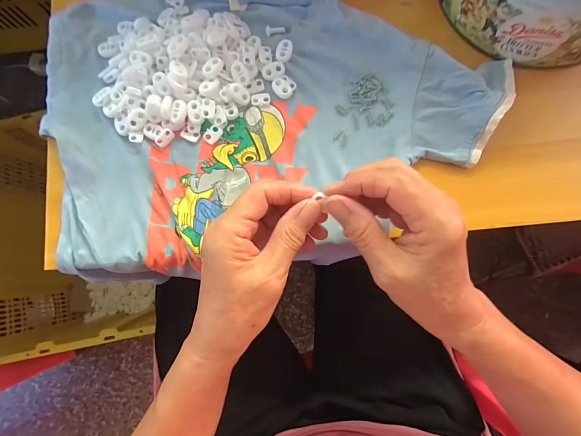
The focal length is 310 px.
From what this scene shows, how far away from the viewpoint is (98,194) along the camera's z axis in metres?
0.301

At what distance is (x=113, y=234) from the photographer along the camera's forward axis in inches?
11.44

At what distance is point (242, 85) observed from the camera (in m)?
0.301

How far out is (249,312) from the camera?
203 millimetres

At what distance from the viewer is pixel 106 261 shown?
289 millimetres

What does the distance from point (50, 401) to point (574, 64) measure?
1171mm

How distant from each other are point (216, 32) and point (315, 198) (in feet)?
0.642

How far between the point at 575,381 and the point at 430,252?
157 millimetres

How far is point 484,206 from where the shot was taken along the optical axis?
0.284 metres

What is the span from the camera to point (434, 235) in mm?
190

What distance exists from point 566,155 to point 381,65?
0.198 m

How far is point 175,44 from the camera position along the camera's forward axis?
288mm

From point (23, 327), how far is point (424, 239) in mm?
810

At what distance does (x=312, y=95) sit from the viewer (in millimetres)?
303

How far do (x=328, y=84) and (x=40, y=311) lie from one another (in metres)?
0.780

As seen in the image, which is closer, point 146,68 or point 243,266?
point 243,266

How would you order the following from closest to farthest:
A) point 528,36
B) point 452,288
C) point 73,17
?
1. point 452,288
2. point 528,36
3. point 73,17

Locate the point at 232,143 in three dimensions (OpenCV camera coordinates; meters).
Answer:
(-0.055, -0.072, 0.302)

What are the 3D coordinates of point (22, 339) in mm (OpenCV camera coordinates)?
(-551, 249, 644)

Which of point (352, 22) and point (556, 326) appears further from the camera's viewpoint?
point (556, 326)

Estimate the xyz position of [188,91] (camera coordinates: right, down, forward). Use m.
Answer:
(-0.097, -0.121, 0.298)

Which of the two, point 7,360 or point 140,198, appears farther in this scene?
point 7,360

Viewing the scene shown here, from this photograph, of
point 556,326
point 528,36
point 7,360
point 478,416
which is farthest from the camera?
point 556,326
